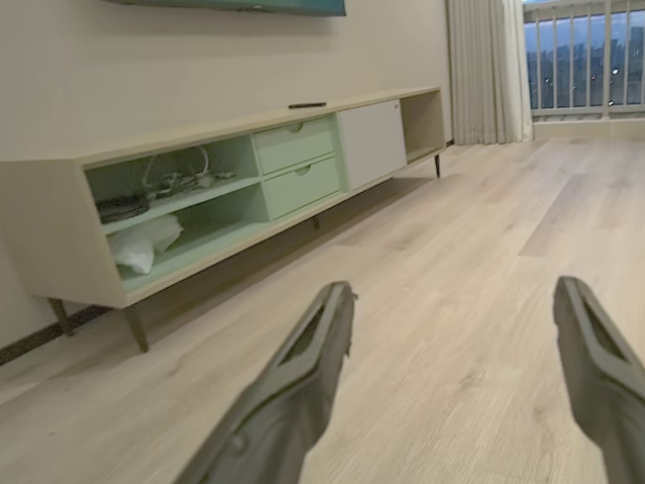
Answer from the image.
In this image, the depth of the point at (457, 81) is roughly 3.7 meters.
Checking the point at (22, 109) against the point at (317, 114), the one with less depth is the point at (22, 109).
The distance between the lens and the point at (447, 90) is 3.8 meters.
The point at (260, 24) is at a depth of 2.2 meters.
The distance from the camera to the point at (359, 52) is 2.8 meters.
